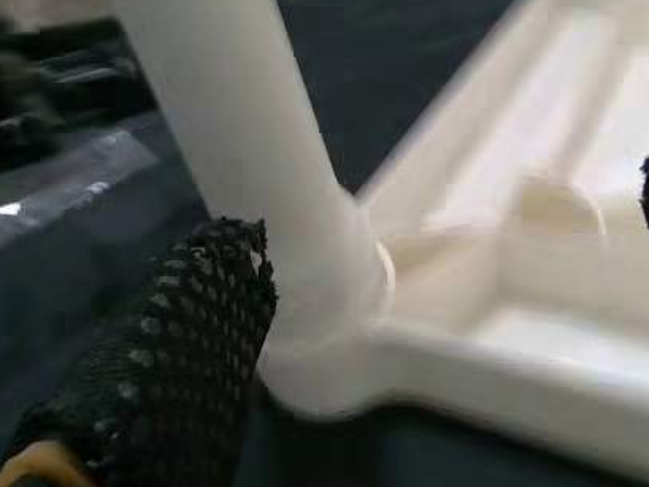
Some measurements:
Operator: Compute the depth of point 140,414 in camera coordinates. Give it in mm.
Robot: I'd estimate 67 millimeters.
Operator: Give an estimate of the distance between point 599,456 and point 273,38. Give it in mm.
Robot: It comes to 149 millimeters.
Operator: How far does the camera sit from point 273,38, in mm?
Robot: The depth is 162 millimeters.
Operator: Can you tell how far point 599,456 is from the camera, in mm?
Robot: It's 185 millimeters away.
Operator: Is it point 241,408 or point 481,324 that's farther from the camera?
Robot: I think point 481,324.
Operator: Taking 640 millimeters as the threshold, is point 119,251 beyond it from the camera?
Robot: no
